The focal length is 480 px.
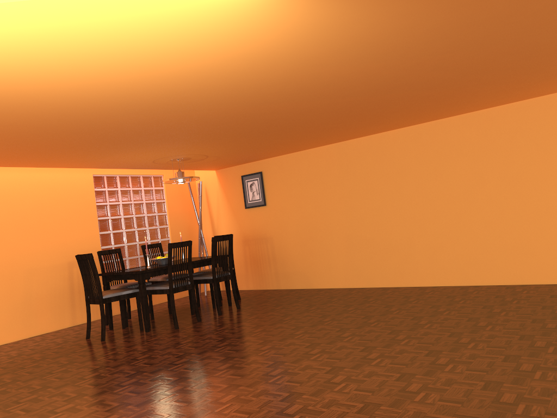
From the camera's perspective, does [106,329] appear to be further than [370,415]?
Yes

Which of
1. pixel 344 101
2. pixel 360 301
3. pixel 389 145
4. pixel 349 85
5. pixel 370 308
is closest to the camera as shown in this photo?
pixel 349 85

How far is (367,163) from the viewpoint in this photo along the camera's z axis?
546 cm

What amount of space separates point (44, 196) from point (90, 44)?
3.76 m

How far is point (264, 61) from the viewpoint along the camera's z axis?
252 cm

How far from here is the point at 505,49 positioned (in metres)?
2.85

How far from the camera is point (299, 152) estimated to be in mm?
6013

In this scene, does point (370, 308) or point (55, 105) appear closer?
point (55, 105)

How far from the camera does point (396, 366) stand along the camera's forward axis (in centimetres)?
266

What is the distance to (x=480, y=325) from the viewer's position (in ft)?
10.8

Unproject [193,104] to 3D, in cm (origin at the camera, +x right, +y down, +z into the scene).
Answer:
(-56, -69, 321)

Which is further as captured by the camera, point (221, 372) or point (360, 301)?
point (360, 301)

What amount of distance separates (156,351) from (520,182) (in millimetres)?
3579

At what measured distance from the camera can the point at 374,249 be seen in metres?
5.47

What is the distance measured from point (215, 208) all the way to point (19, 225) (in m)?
2.61

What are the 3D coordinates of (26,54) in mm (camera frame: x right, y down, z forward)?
(-1079, -662, 2070)

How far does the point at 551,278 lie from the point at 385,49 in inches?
120

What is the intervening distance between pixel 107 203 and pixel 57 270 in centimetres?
103

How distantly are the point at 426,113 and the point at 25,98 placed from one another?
3.37 meters

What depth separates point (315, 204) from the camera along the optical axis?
5.91 meters

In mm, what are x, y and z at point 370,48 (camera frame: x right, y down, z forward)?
(481, -841, 2534)

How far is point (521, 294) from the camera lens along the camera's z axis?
413cm

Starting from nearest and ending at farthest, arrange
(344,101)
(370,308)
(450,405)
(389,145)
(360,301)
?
1. (450,405)
2. (344,101)
3. (370,308)
4. (360,301)
5. (389,145)
